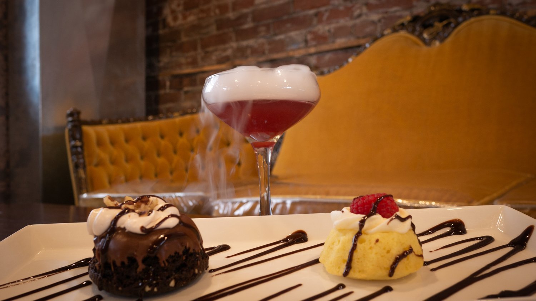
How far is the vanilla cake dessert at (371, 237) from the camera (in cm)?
36.5
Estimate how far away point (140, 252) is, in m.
0.340
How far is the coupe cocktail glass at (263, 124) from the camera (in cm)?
45.1
